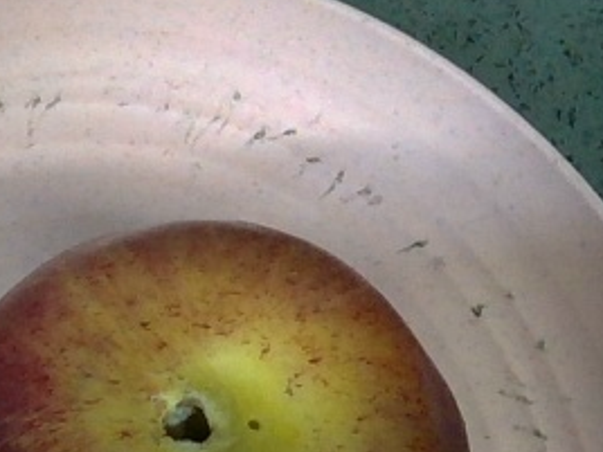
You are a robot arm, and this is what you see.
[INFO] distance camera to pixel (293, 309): 4.3 in
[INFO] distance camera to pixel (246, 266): 4.4 in
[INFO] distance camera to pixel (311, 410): 4.0 in
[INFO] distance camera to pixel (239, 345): 4.1 in
